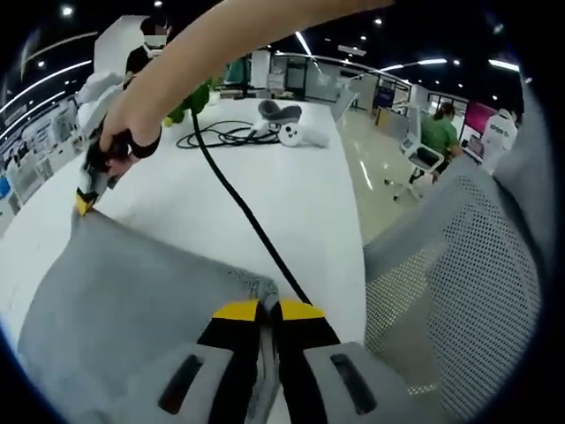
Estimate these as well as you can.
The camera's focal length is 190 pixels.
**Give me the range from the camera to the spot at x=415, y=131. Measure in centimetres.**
134.5 centimetres.

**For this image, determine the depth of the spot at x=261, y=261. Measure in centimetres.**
19.8 centimetres.

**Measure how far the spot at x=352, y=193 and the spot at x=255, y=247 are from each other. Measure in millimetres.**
206 millimetres.

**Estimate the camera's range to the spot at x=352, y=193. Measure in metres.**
0.317 metres.

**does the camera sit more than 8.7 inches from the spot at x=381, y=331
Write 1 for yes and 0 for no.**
0

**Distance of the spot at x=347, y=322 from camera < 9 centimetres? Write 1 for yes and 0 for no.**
0

